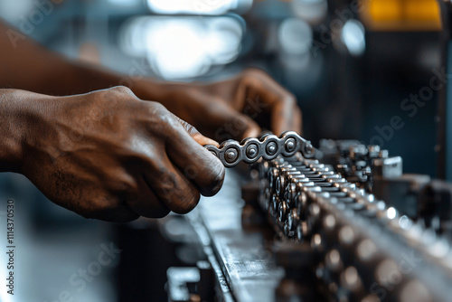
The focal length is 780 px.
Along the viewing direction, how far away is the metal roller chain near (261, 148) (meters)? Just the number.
0.469
